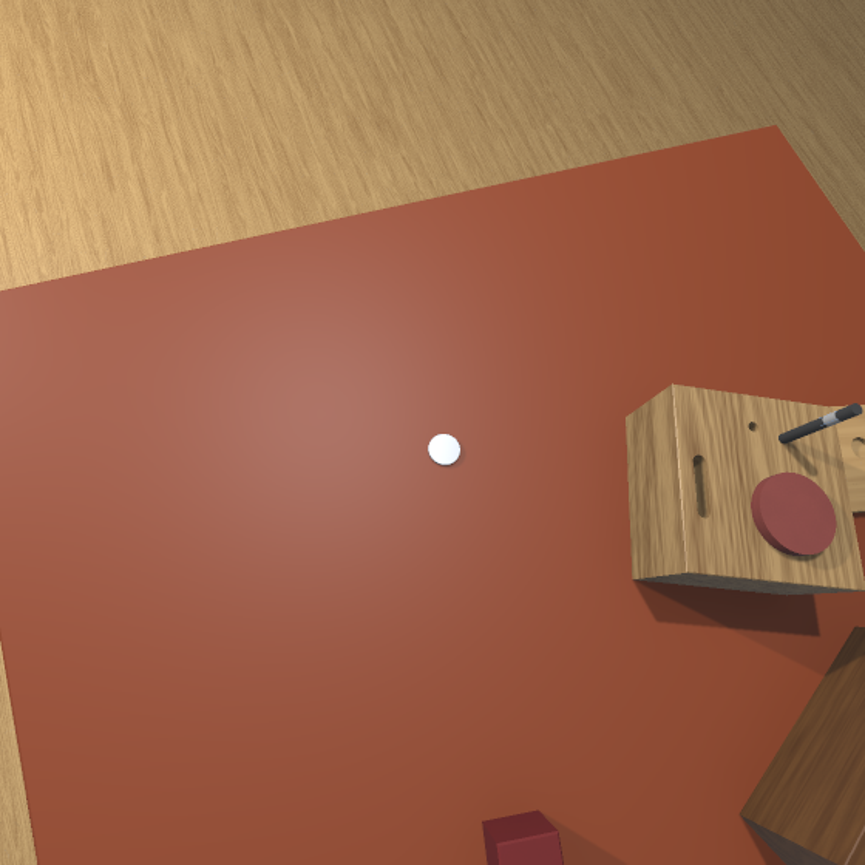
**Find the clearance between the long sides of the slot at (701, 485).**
0.3 inches

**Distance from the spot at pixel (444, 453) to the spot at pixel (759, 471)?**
6.8 inches

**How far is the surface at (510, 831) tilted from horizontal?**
90 degrees

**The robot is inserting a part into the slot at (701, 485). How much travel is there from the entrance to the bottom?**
0.4 inches

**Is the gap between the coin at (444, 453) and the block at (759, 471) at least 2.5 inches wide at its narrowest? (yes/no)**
yes

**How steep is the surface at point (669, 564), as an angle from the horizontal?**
90 degrees

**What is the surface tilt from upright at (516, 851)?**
89 degrees

